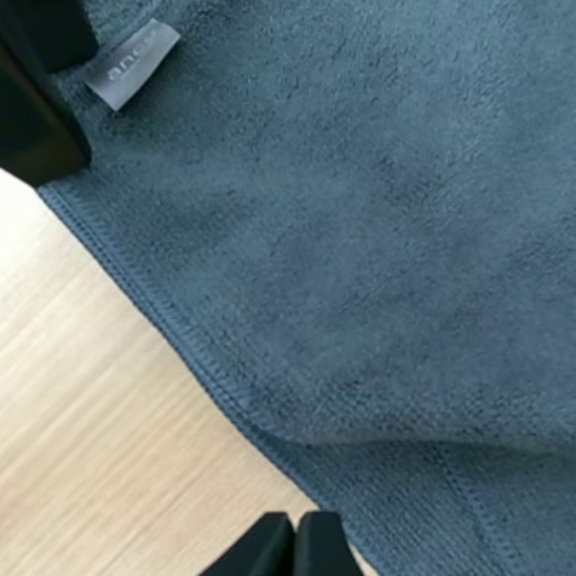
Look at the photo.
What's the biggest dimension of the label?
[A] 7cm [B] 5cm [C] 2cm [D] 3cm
D
